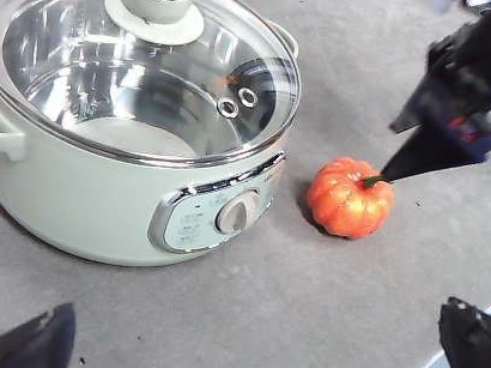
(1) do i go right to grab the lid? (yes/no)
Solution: No.
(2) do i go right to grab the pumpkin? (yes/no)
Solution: Yes.
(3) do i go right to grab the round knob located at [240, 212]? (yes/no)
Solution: No.
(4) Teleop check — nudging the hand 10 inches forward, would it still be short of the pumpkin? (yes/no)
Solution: Yes.
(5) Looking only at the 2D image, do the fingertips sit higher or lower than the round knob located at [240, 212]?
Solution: Lower.
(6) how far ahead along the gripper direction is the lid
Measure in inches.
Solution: 16.1
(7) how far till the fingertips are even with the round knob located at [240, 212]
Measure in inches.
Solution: 10.1
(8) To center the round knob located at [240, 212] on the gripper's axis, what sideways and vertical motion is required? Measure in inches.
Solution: 0.6 left; 2.8 down
